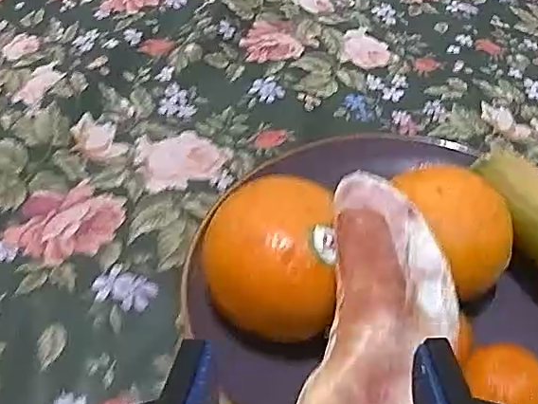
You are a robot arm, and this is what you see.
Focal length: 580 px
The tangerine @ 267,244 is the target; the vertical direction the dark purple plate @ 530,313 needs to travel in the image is up.
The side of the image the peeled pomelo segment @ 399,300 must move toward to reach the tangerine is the left.
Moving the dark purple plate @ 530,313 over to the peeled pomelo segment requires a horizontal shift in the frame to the left.
